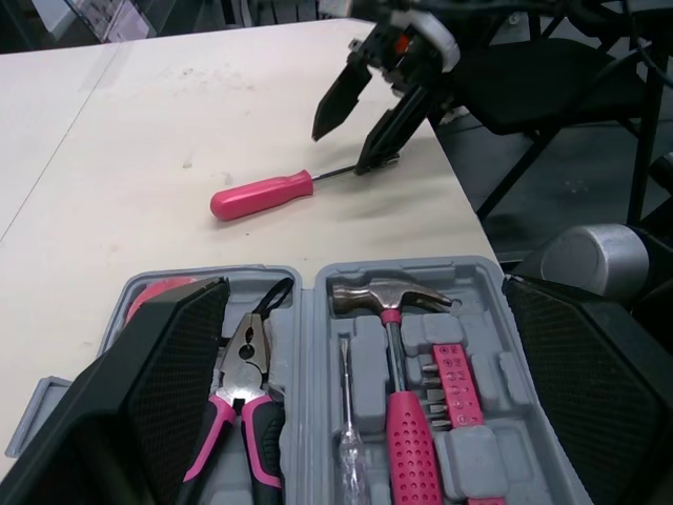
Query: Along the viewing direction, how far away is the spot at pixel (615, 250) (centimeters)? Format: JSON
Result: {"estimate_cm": 35.1}
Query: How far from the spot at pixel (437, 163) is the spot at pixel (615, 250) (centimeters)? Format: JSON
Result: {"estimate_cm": 16.9}
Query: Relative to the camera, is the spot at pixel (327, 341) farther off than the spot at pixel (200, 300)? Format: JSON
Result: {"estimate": true}
